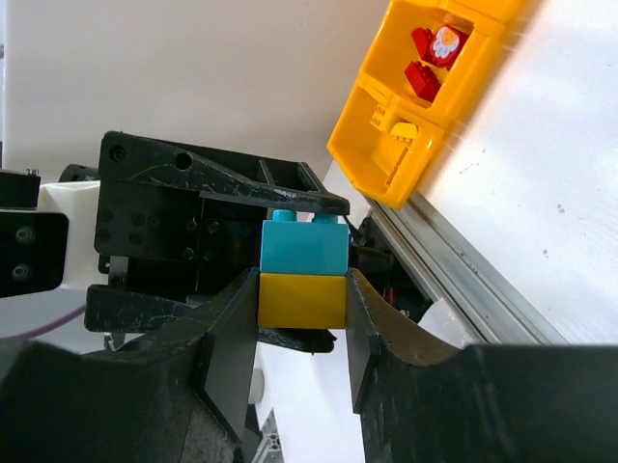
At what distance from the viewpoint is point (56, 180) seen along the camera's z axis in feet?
2.112

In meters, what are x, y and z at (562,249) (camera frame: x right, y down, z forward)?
(0.213, 0.018, 0.326)

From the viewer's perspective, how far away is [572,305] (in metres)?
0.311

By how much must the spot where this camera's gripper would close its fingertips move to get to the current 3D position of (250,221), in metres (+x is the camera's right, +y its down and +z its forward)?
(-0.030, -0.023, 0.057)

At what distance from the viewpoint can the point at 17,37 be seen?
525 mm

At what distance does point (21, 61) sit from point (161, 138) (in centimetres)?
21.0

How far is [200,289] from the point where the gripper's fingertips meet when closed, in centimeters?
7.7

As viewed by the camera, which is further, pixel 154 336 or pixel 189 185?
pixel 189 185

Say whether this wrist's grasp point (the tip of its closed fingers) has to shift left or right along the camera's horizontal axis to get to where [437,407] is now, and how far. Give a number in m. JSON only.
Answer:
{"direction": "right", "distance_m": 0.019}

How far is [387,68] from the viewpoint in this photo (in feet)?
1.835

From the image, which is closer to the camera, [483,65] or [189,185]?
[189,185]

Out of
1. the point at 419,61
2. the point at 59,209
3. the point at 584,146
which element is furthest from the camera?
the point at 419,61

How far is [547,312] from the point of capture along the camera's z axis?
0.328m

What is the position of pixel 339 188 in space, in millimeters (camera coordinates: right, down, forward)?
(41, -75, 712)

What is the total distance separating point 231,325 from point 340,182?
63.5cm

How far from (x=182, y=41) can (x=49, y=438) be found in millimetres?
649

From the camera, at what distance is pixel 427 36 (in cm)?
50.6

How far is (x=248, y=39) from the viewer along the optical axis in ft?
1.969

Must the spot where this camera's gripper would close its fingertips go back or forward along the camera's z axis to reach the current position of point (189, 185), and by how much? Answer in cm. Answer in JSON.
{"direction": "forward", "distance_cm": 2.0}

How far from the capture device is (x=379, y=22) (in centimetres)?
63.4

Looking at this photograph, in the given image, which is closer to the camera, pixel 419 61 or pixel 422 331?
pixel 422 331

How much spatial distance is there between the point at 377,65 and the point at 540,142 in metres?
0.279

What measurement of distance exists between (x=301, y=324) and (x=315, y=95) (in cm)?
60.2

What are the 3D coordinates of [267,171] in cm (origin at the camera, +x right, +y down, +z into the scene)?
(-2.5, -2.9, 18.9)

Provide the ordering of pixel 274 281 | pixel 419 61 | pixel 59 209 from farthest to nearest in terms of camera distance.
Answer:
pixel 419 61, pixel 59 209, pixel 274 281

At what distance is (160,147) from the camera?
0.566 ft

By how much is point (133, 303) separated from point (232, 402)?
10.7 centimetres
